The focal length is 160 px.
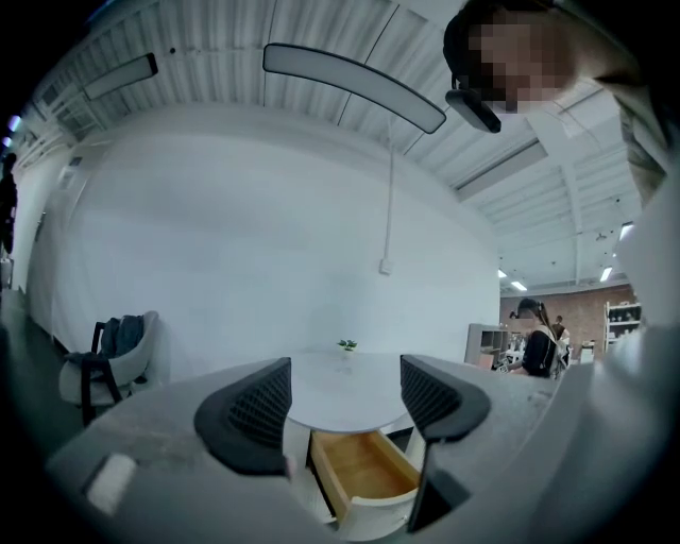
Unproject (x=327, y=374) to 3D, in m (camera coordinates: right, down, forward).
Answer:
(-0.059, 0.380, 0.548)

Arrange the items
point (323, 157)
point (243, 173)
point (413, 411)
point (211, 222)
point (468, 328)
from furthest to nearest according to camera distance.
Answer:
1. point (468, 328)
2. point (323, 157)
3. point (243, 173)
4. point (211, 222)
5. point (413, 411)

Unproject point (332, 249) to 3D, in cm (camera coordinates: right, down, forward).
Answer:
(-6.7, -15.1, 93.9)

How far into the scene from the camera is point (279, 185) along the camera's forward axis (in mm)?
887

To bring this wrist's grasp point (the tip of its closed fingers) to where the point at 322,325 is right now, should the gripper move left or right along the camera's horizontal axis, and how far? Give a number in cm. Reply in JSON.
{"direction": "left", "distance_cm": 12.4}

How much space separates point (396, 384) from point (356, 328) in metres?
0.42

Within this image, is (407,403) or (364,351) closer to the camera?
(407,403)

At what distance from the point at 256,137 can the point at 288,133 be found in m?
0.24

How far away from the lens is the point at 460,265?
4.421 ft

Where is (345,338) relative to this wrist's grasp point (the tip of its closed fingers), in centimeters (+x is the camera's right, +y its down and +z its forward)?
(0.6, 31.7, 77.7)

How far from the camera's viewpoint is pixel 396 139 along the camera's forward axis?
116.9 centimetres

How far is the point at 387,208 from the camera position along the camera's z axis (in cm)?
112.7

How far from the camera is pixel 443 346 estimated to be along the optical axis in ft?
3.73

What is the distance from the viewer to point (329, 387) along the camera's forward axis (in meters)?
0.45

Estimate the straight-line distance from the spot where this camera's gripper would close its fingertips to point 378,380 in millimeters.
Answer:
578

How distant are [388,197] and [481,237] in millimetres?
1460

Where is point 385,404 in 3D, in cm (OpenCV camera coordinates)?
(12.1, 37.6, 38.0)

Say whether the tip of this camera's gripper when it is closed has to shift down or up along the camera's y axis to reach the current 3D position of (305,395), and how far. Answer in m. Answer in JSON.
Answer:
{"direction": "down", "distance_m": 0.282}

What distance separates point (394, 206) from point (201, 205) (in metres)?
1.32

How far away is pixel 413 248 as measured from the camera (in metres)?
1.16

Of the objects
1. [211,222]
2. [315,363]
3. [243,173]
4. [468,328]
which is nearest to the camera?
[315,363]

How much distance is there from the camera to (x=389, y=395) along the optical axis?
17.05 inches

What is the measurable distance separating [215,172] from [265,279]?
797 mm

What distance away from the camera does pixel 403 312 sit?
1041 millimetres

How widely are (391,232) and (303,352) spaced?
0.97m

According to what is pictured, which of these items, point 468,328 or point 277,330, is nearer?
point 277,330

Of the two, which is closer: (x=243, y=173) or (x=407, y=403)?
(x=407, y=403)
